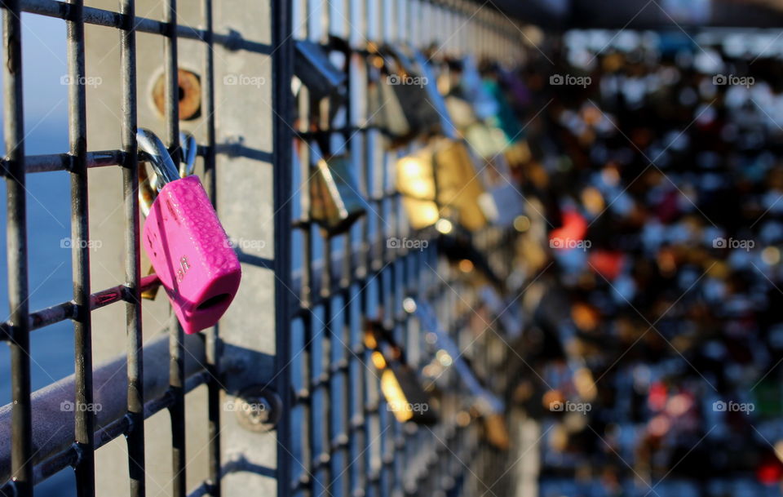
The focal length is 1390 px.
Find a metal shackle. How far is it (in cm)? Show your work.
Location: (157, 157)
Edge pixels: (141, 128), (170, 182)
Size in pixels = √((170 - 141)² + (182 - 128)²) = 61 px
True size ≈ 2.0 cm
Distance from the camera = focal length · true size / size in pixels = 1390 · 2.0 / 61 = 45.6 cm
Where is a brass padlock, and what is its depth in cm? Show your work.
Location: (398, 378)
Edge pixels: (367, 321), (422, 423)
Size in pixels = √((422 - 367)² + (423 - 321)²) = 116 px
True size ≈ 6.8 cm
Distance from the camera = focal length · true size / size in pixels = 1390 · 6.8 / 116 = 81.5 cm
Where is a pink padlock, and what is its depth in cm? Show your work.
Location: (187, 243)
Edge pixels: (149, 130), (211, 325)
Size in pixels = √((211 - 149)² + (325 - 130)²) = 205 px
True size ≈ 6.4 cm
Distance from the camera = focal length · true size / size in pixels = 1390 · 6.4 / 205 = 43.4 cm
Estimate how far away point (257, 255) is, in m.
0.606
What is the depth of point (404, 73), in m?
0.845
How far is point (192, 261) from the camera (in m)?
0.432
